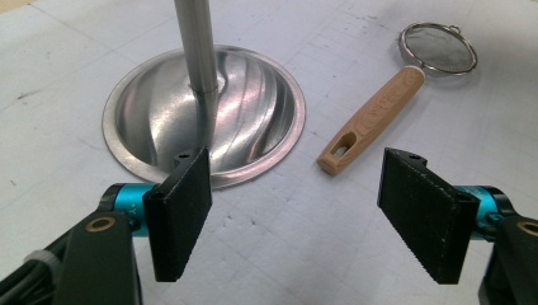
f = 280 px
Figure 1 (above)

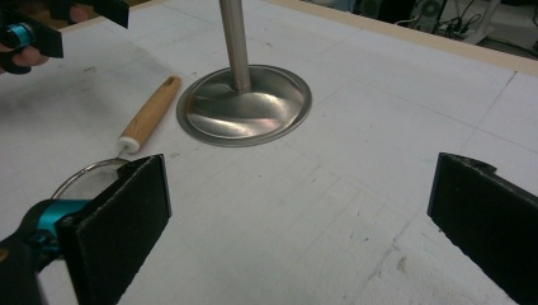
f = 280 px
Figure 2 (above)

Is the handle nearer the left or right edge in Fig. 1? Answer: right
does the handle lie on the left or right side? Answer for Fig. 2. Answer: left
